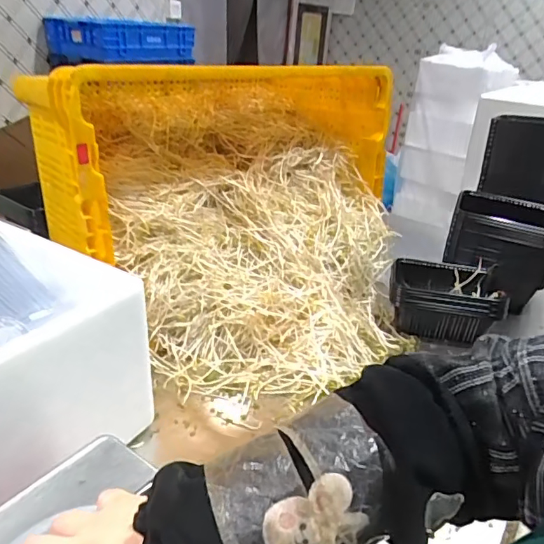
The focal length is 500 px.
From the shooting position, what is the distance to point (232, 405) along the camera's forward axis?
26.10 inches

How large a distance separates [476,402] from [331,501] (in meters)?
0.10

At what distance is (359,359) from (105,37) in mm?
2100

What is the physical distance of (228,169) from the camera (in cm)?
85.4

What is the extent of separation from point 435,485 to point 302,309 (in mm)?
486

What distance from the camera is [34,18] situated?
2.43m

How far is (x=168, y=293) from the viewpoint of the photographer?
732mm

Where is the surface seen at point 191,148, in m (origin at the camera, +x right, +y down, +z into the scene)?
(-0.135, -0.207, 0.844)

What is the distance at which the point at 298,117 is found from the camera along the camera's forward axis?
94.5cm

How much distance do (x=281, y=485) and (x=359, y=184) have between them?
2.519ft

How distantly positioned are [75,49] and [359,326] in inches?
86.78

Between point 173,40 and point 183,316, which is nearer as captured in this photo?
point 183,316

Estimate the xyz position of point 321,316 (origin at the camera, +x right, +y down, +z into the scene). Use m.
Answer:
(0.075, 0.066, 0.753)

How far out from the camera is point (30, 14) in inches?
94.58

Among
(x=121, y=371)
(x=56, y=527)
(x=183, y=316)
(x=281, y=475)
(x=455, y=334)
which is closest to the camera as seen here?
(x=281, y=475)

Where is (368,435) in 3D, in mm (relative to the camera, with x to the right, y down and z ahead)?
(56, 94, 289)

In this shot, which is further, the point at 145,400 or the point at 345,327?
the point at 345,327

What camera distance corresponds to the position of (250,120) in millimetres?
924

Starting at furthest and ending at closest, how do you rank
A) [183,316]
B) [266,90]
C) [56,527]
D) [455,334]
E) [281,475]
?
[266,90] → [455,334] → [183,316] → [56,527] → [281,475]

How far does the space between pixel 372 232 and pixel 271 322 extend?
0.29m

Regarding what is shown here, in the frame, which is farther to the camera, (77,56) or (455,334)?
(77,56)

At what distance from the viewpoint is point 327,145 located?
947 mm

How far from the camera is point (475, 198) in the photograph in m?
0.93
